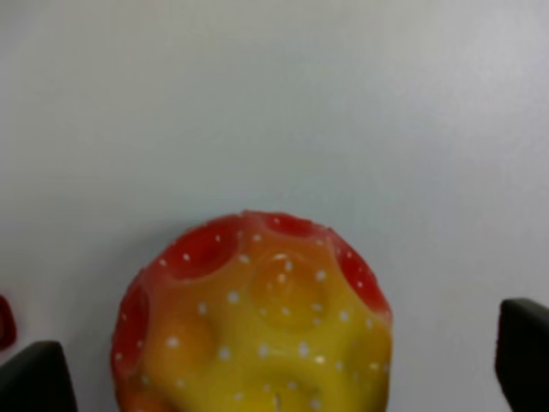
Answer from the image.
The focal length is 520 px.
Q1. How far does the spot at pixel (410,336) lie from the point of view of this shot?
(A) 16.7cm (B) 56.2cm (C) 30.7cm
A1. A

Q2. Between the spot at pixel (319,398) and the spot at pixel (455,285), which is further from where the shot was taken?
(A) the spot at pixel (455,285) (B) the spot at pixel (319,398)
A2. A

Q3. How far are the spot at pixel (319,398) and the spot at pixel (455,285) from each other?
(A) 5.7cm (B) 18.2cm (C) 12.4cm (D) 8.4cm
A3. D

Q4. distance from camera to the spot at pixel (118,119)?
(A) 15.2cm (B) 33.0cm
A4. A

